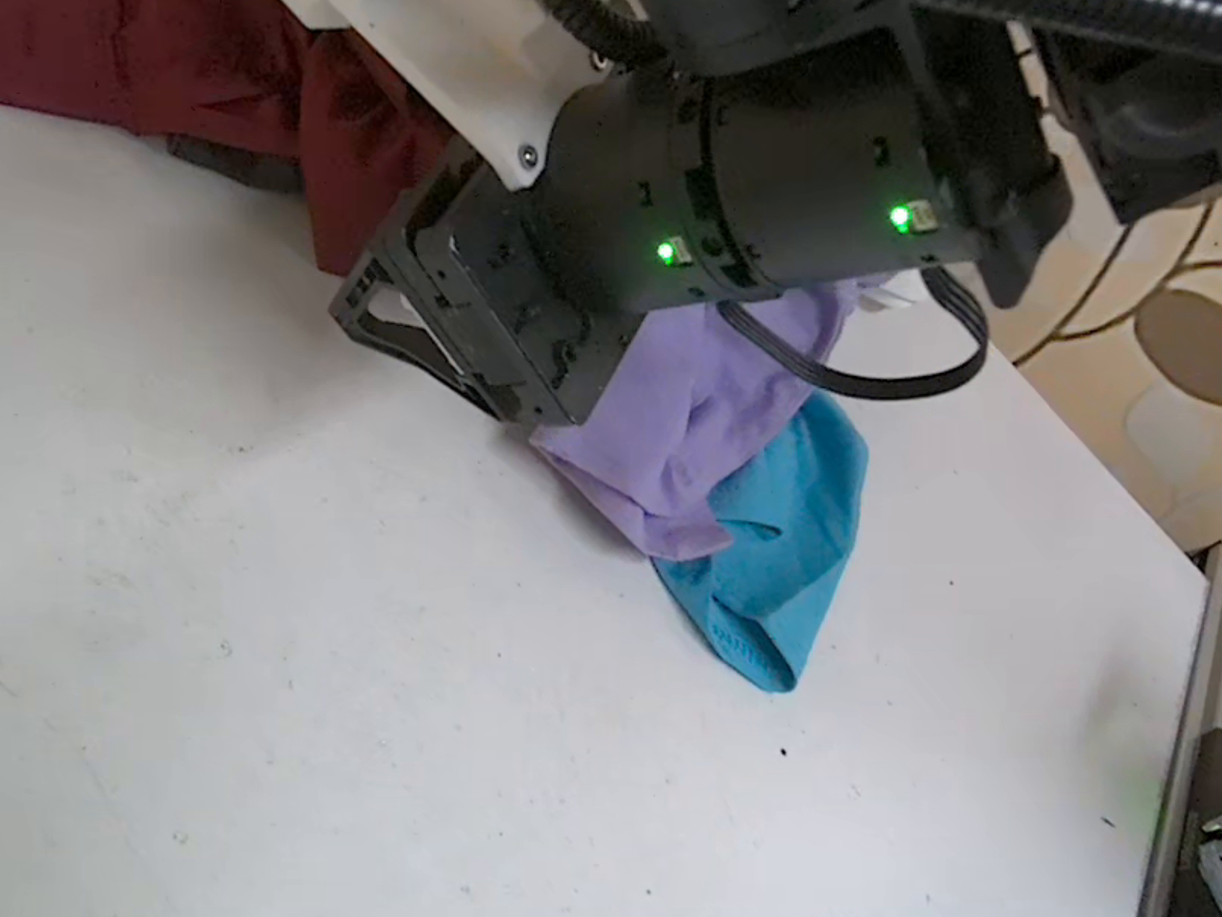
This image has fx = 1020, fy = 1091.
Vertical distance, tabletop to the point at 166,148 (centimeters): 0.0
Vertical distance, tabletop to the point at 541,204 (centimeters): 14.0
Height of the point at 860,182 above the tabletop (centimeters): 20.0
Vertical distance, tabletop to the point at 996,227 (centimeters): 20.9
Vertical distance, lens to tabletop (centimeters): 27.6
